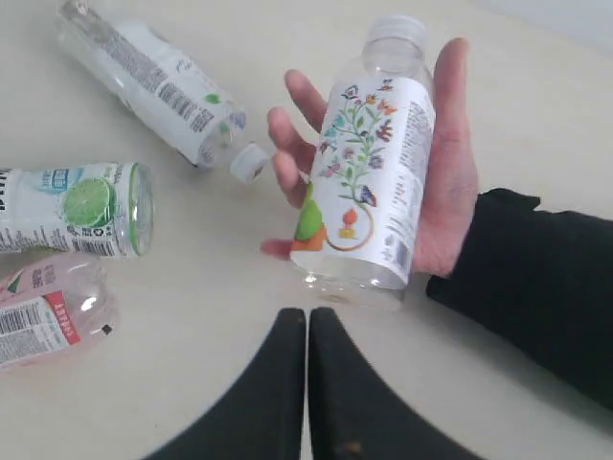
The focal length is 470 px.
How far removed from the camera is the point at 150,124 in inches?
15.15

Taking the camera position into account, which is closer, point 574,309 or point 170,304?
point 574,309

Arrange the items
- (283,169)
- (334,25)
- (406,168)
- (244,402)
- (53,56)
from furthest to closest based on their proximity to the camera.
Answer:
(334,25)
(53,56)
(283,169)
(406,168)
(244,402)

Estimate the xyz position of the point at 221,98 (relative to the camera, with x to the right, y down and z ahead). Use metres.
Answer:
(-0.065, -0.089, 0.371)

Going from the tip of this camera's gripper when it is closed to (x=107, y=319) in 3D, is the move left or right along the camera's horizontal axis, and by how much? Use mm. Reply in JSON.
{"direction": "left", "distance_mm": 131}

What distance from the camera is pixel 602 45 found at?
51.2cm

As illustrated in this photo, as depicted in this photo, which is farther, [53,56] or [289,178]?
[53,56]

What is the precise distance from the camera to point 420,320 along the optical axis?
0.378 metres

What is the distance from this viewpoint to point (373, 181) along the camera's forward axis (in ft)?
0.704

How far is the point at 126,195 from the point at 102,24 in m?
0.154

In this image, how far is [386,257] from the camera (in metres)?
0.209

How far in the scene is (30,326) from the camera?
288 millimetres

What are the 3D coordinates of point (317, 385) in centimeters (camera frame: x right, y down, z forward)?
(0.2, 3.4, 9.3)

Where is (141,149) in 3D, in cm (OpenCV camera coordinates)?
(-14.1, -5.4, 41.0)

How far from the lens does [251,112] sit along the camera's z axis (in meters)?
0.436

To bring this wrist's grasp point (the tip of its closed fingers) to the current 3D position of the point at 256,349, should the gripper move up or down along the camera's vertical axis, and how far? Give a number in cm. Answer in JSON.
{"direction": "down", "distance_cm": 7.1}

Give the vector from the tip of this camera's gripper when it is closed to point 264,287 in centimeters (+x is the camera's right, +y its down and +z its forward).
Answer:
(-3.1, 2.8, 25.4)

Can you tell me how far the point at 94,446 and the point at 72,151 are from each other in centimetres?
23.0

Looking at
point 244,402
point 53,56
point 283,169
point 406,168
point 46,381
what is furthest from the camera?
point 53,56

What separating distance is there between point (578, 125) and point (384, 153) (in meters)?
0.353

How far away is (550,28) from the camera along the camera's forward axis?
518 mm

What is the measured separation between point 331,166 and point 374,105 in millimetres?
35

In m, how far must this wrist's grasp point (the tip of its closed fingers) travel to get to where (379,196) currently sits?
0.106

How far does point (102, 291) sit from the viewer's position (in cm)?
31.6

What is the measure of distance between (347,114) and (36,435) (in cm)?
29.2

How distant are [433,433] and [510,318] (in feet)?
0.882

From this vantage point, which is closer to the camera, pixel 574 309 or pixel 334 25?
pixel 574 309
